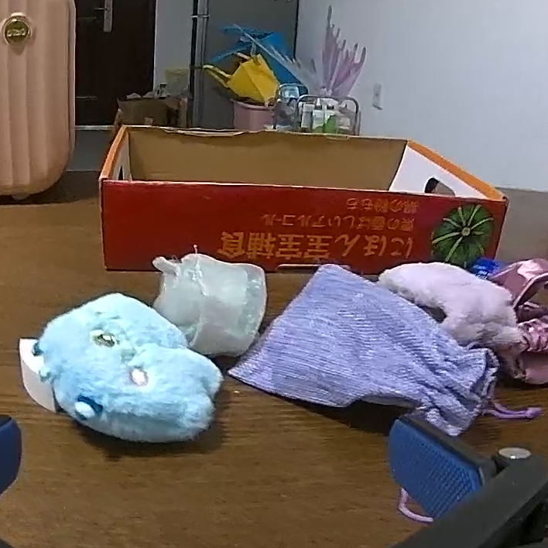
Would the blue plush be in the half of this photo touching the neighbouring image if the neighbour went on the left? Answer: yes
If the robot grabbed at the view's centre and missed the blue plush, which way should the next attempt move, left or right? Answer: left
